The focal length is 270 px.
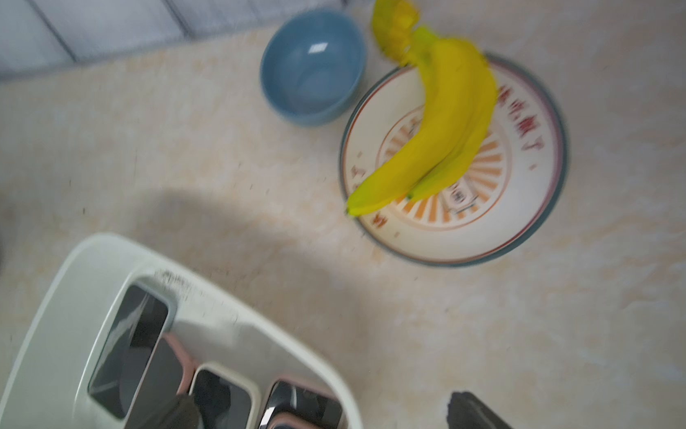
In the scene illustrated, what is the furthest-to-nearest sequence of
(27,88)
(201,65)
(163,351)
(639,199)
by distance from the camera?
(27,88), (201,65), (163,351), (639,199)

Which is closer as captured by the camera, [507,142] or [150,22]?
[507,142]

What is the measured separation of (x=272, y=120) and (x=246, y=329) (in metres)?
0.231

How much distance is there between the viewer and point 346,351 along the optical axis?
0.885ft

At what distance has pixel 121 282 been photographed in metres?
0.321

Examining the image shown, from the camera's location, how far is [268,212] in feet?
1.031

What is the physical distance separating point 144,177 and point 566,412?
0.520 m

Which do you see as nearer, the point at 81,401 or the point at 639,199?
the point at 639,199

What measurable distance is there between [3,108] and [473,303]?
31.53 inches

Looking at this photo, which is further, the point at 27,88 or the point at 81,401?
the point at 27,88

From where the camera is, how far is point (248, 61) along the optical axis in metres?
0.369

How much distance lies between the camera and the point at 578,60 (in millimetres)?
288

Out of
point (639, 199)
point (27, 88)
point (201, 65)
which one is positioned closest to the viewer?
point (639, 199)

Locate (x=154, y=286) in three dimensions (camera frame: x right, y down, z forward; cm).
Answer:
(-23.5, 8.3, 32.0)

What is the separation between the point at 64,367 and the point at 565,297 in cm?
53.3

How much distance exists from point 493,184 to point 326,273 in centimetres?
18.1

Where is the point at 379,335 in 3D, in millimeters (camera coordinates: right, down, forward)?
(35, 113, 267)

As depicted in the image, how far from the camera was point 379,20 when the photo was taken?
0.867 ft

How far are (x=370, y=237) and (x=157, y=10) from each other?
0.417 m

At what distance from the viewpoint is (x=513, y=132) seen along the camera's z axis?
27.8 cm

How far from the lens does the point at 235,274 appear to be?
307mm

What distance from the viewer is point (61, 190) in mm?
399

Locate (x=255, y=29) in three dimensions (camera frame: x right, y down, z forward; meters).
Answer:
(-0.119, -0.229, 0.379)
